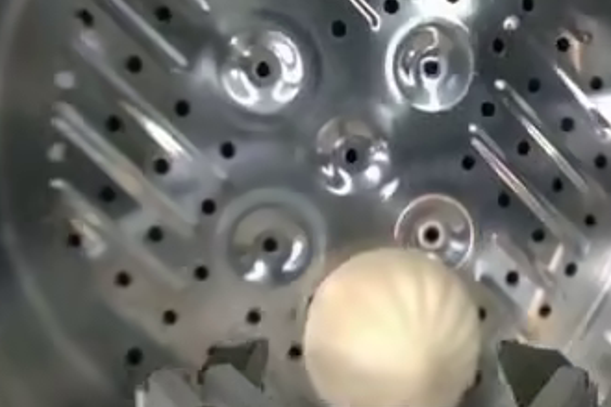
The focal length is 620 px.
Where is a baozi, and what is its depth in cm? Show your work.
Location: (395, 320)
Opposite edges: (304, 329), (482, 329)
Size in pixels = 482 - 304 = 178 px
Real size ~ 7.3 cm
Depth = focal length * real size / size in pixels = 620 * 7.3 / 178 = 25.4 cm
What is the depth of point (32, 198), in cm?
23.7
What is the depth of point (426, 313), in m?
0.239
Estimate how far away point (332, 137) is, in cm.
26.2
